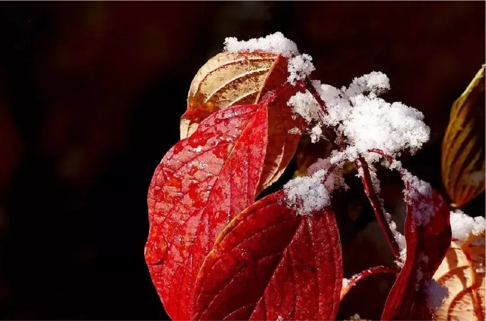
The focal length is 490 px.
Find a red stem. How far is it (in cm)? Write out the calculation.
Location: (377, 206)
Edges: (358, 158), (398, 259)
Span in the image = sqrt((398 - 358)^2 + (259 - 158)^2) = 109 px
True span ≈ 3.0 cm
Depth = focal length * true span / span in the image = 490 * 3.0 / 109 = 13.5 cm
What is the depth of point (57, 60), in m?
0.165
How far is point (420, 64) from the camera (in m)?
0.172
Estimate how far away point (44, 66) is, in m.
0.166
